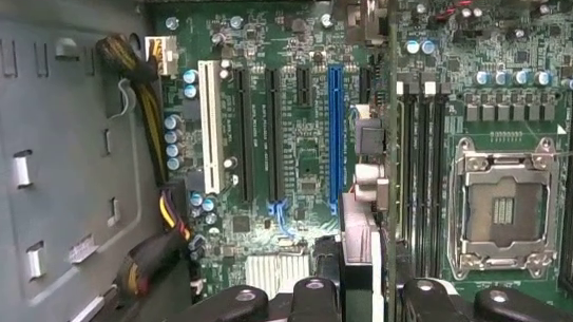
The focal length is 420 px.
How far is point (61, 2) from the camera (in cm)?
18.5
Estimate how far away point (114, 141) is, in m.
0.231
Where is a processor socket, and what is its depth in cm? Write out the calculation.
Position in the image: (504, 191)
Edge pixels: (450, 208), (555, 208)
Span in pixels = 555 − 450 = 105 px
True span ≈ 7.5 cm
Depth = focal length × true span ÷ span in pixels = 420 × 7.5 ÷ 105 = 30.0 cm
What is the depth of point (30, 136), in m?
0.165
